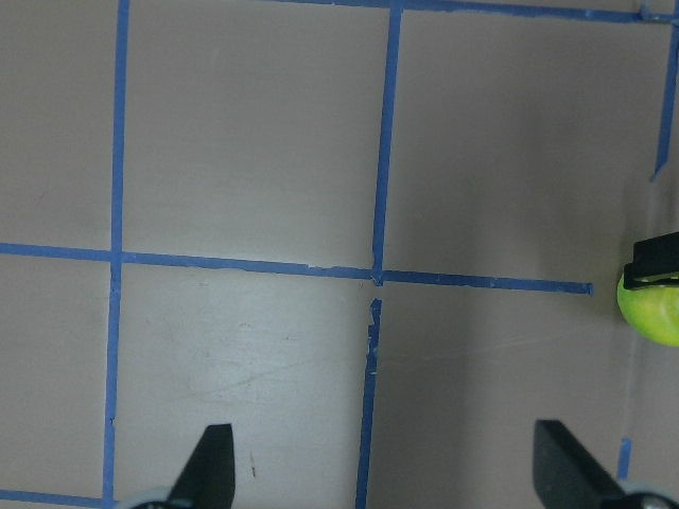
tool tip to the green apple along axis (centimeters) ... 22.9
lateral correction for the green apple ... right
